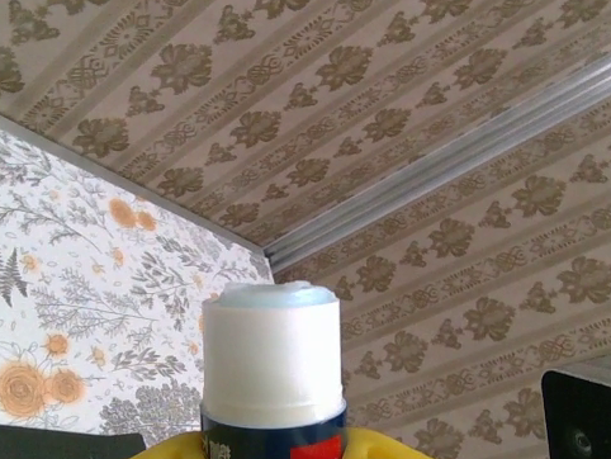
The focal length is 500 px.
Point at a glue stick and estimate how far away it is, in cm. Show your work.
Pixel: (273, 407)
Endpoints: (203, 431), (344, 431)
Size in pixels = 344 - 203 = 141 px
Real size ≈ 2.3 cm
Distance = focal length × real size / size in pixels = 500 × 2.3 / 141 = 8.2 cm
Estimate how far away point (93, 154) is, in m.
0.62
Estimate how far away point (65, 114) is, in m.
0.56
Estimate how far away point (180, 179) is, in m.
0.71
